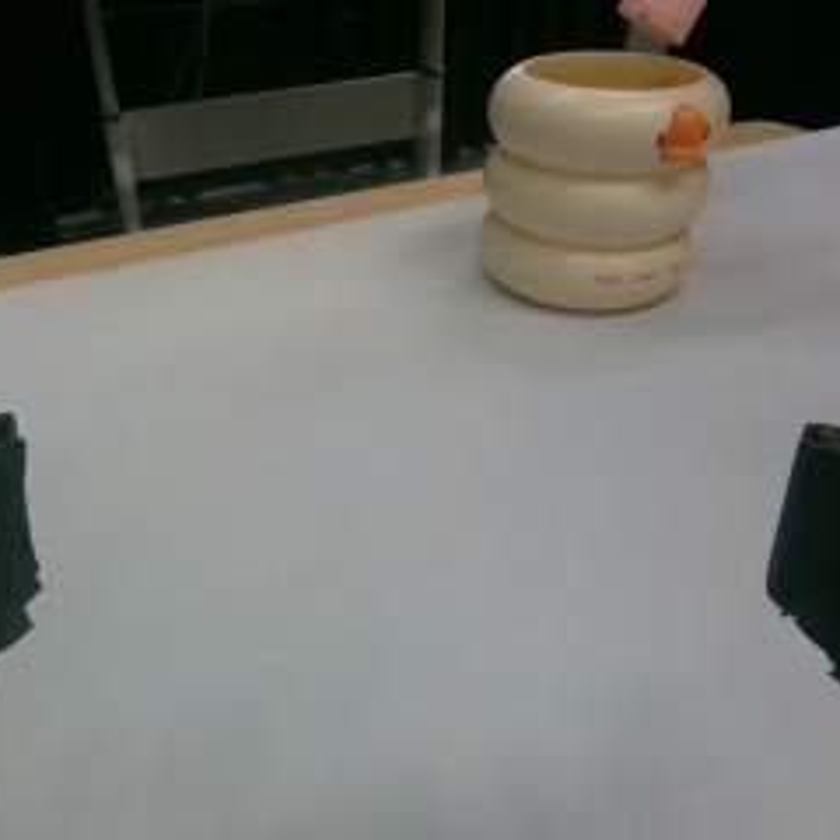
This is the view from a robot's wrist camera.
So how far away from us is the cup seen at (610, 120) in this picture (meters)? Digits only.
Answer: 0.302
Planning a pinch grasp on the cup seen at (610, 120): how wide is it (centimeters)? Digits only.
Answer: 9.6
